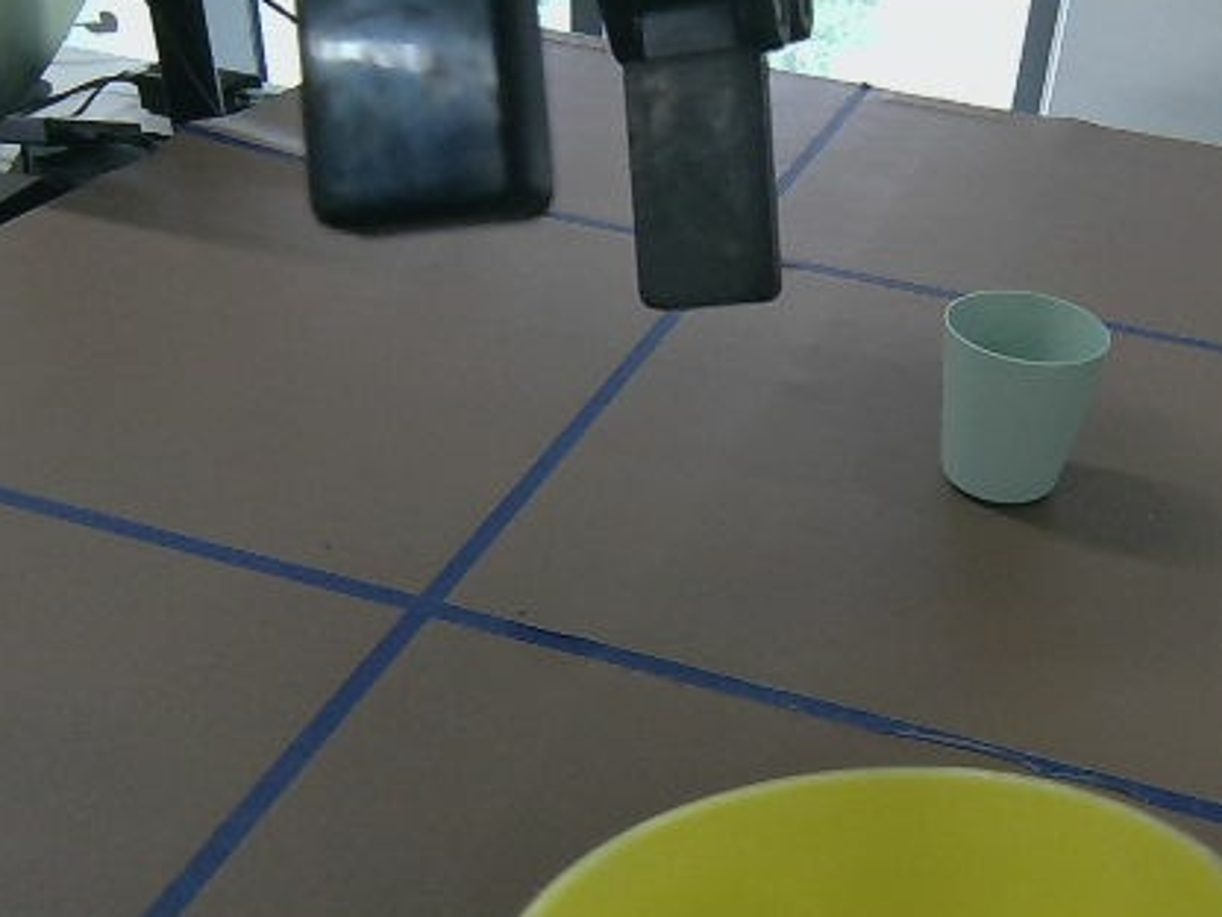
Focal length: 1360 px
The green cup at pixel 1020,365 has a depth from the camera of 23.7 inches.
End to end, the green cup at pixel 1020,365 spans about 4.0 inches.
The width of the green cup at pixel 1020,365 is 2.7 inches.
